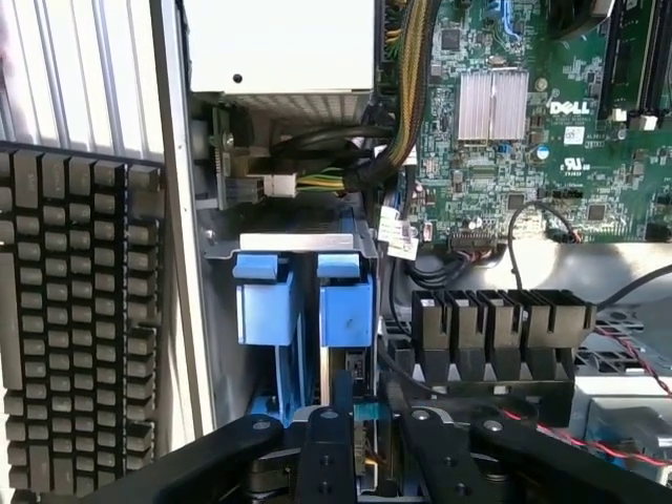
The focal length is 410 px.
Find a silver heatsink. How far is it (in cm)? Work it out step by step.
Location: (494, 97)
Edges: (491, 139), (494, 71)
Apparent size = √((494 − 491)² + (139 − 71)²) = 68 px
True size ≈ 4.3 cm
Distance = focal length × true size / apparent size = 410 × 4.3 / 68 = 25.9 cm
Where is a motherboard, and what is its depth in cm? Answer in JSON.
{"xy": [536, 116], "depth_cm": 27.9}
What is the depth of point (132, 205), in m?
0.295
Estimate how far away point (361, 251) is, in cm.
16.7
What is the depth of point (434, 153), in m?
0.286
